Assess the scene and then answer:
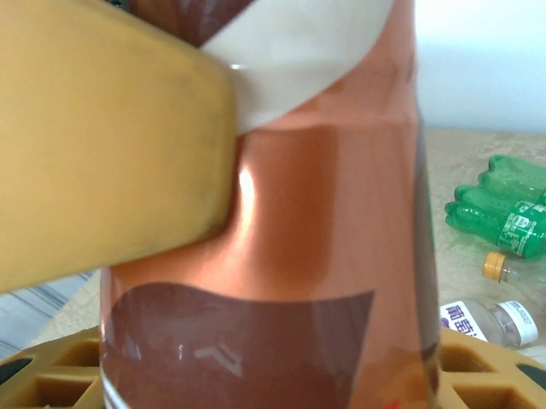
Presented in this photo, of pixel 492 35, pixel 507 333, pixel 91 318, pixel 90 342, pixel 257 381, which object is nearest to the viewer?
pixel 257 381

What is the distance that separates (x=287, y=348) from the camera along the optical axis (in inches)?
1.90

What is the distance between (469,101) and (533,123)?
0.321 ft

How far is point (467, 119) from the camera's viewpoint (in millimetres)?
581

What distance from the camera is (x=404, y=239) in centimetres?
5.7

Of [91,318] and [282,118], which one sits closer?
[282,118]

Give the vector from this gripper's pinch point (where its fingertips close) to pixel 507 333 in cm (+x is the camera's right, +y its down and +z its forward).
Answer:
(22.3, 9.1, 22.2)

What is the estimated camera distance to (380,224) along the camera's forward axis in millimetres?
55

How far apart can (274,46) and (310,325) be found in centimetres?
4.3

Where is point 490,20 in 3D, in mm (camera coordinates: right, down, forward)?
(305, -252, 462)

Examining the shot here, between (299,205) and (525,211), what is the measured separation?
0.42 m

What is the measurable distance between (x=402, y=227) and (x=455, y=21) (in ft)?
1.86

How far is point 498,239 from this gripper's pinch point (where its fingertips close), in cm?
39.2

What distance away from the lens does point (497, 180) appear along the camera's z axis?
422 millimetres

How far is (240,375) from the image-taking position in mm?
48

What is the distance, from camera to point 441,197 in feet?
1.63

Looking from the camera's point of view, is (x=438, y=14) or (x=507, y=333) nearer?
(x=507, y=333)

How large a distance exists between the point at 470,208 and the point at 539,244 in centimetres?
7.9

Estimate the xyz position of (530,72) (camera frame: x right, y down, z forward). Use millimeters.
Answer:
(373, -186, 479)

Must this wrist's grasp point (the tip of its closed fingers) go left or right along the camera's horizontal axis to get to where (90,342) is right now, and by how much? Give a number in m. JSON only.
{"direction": "left", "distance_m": 0.038}

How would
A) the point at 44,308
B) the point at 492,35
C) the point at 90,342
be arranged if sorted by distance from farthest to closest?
1. the point at 44,308
2. the point at 492,35
3. the point at 90,342

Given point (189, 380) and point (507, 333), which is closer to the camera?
point (189, 380)

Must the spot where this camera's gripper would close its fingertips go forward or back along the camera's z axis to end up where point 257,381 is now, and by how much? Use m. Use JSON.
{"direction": "back", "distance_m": 0.046}

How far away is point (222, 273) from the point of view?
50 millimetres

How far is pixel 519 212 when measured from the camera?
37.0 cm

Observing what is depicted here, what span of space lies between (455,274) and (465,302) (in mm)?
73

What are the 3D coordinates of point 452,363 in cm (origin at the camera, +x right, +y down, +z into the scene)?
(3.5, 3.1, 6.4)
